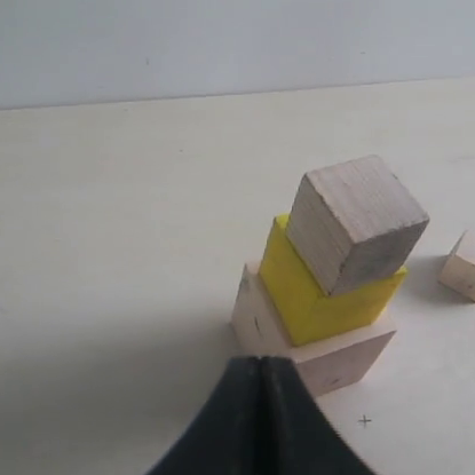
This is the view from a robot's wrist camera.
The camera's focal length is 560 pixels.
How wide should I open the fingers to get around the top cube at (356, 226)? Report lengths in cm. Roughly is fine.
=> 7 cm
